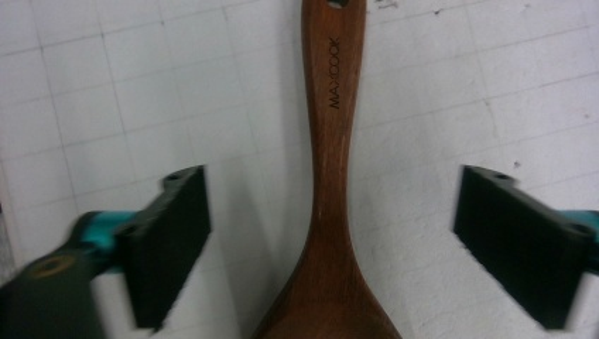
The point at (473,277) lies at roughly 12 centimetres from the camera.
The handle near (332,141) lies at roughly 11 centimetres from the camera.
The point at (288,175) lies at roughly 12 centimetres from the camera.
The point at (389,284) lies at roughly 12 centimetres from the camera.
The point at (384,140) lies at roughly 12 centimetres from the camera.
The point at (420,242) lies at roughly 12 centimetres from the camera.
